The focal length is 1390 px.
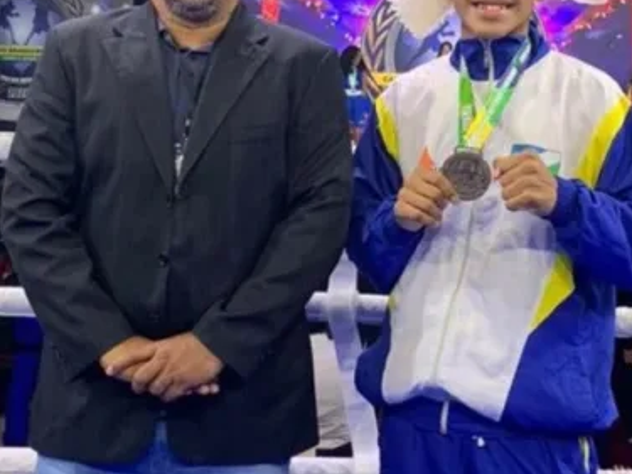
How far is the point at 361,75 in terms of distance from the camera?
363 inches

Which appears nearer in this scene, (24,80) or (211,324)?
(211,324)

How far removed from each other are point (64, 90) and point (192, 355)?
41 cm

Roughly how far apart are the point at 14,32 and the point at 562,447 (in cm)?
927

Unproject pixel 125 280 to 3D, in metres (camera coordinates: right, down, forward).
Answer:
(-0.25, 0.06, 1.83)

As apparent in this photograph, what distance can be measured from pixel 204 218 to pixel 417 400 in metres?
0.39

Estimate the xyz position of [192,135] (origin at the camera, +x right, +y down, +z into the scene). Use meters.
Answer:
(-0.16, -0.13, 1.84)

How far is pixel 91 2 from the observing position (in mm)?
10564

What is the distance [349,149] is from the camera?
1.91 metres

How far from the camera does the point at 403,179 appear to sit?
202 cm

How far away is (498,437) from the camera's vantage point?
188cm

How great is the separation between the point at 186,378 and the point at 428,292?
0.38m

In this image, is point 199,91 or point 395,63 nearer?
point 199,91

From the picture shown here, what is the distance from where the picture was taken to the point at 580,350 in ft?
6.22

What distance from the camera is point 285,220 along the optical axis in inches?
73.5

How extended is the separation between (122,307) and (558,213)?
0.58m

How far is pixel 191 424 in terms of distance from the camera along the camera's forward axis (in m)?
1.83

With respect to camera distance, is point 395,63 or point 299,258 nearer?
point 299,258

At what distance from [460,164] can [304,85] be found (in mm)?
243

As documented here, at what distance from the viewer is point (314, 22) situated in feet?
34.5

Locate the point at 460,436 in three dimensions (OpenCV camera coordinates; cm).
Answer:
(20, 27, 189)
